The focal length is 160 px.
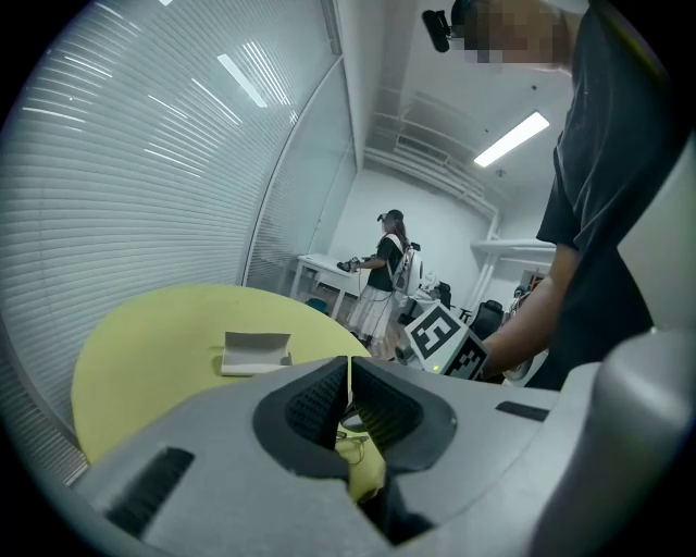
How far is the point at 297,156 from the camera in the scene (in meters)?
0.925

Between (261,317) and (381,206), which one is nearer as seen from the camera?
(261,317)

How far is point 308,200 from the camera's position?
139.6 centimetres

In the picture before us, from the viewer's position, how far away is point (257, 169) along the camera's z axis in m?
0.676

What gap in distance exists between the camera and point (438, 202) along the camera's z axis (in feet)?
8.824

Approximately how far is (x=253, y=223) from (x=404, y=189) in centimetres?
276.9

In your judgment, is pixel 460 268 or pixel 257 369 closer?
pixel 257 369

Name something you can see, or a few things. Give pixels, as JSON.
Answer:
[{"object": "person", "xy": [383, 273]}]

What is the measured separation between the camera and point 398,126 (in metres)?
2.050

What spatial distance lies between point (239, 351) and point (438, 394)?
0.433 m

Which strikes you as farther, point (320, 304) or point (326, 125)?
point (320, 304)

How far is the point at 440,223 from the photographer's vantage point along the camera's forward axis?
2.757 metres

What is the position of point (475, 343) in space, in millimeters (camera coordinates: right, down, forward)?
(130, 67, 135)

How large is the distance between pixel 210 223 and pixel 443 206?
337.7cm

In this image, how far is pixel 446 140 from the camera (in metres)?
1.906

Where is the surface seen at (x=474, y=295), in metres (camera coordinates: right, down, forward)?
(2.469, 0.360, 2.711)

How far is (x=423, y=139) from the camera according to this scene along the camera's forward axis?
6.912 ft

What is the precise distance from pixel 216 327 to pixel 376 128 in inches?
130.30
